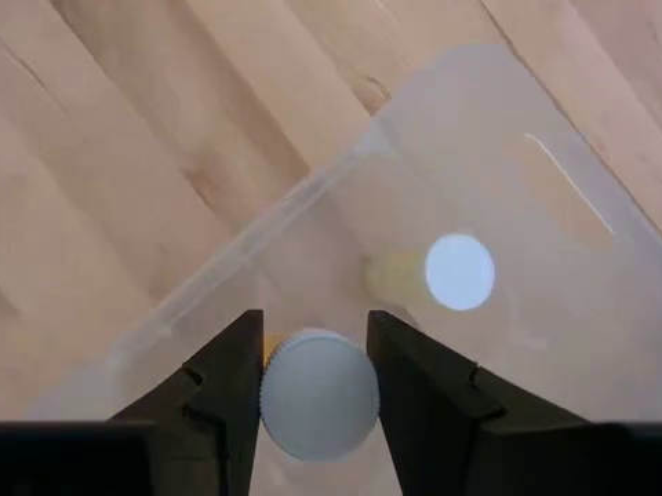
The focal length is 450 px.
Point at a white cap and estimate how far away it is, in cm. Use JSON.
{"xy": [319, 390], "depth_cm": 9.5}
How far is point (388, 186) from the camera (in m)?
0.224
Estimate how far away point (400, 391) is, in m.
0.084
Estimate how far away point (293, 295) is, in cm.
21.1
